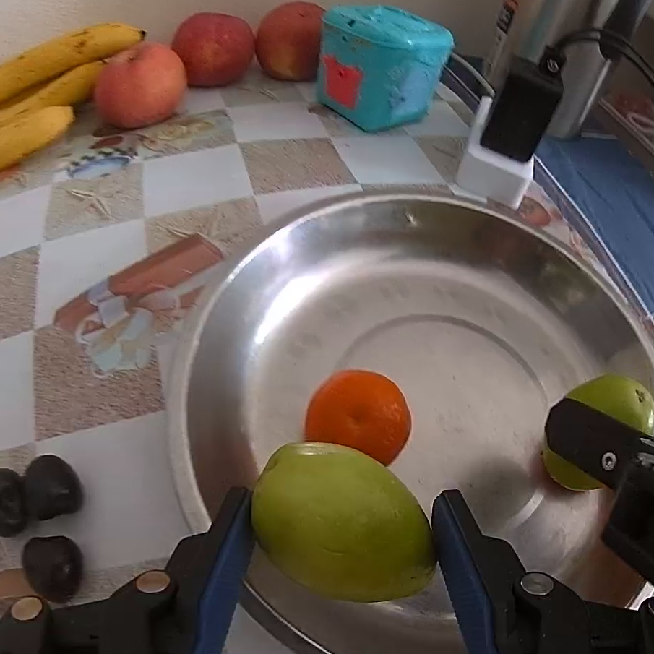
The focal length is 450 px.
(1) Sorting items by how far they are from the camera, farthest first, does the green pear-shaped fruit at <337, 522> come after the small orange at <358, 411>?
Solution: Yes
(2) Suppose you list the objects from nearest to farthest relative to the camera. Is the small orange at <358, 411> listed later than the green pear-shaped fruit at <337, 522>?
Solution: Yes
